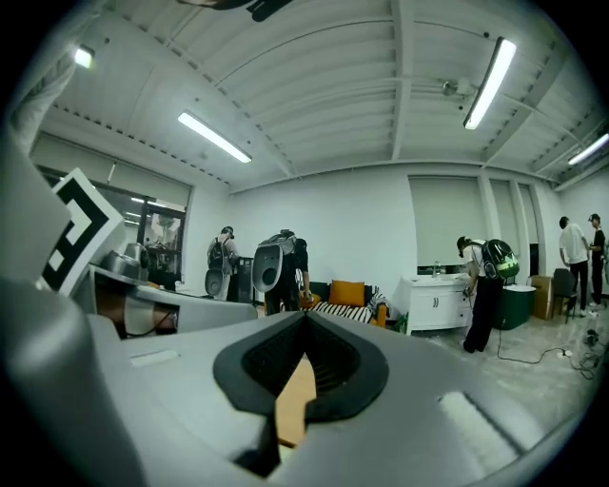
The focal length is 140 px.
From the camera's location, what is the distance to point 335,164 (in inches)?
90.78

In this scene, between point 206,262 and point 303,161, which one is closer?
point 303,161

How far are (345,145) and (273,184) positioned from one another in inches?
67.36

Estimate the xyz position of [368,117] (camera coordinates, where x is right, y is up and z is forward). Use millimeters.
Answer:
(793, 1576, 1403)

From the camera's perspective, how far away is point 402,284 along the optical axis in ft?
6.004

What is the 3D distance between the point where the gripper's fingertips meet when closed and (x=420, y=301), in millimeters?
2004

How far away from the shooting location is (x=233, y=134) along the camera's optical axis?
173.6cm

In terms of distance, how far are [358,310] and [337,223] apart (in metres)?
1.387

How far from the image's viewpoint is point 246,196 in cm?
327.7

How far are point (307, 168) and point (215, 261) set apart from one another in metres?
2.317

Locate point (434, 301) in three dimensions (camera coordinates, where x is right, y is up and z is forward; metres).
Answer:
(1.544, -0.718, 1.320)

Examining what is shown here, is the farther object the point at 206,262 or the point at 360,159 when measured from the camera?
the point at 206,262

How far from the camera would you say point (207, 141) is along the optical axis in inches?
70.68

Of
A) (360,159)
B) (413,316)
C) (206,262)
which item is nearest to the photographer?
(413,316)

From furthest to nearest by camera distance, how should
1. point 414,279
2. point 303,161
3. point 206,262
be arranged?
point 206,262
point 303,161
point 414,279

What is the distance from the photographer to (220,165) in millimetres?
2491

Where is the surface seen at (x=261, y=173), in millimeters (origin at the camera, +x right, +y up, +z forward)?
(-980, 1485, 2896)

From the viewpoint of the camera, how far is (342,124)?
157.3 cm

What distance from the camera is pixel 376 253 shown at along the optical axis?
6.833ft

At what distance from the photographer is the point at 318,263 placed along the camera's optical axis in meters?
2.419

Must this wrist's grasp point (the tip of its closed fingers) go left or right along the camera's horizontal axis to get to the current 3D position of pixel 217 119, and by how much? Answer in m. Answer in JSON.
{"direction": "left", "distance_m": 1.188}

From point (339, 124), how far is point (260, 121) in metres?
1.050

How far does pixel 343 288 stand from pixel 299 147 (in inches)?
91.15

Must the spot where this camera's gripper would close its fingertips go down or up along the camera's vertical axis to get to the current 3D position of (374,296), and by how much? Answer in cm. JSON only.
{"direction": "down", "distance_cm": 74.1}

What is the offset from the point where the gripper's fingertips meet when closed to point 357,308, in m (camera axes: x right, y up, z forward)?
(0.686, -0.839, 1.646)

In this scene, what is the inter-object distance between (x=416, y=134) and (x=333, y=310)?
2729mm

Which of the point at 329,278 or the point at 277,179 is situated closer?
the point at 329,278
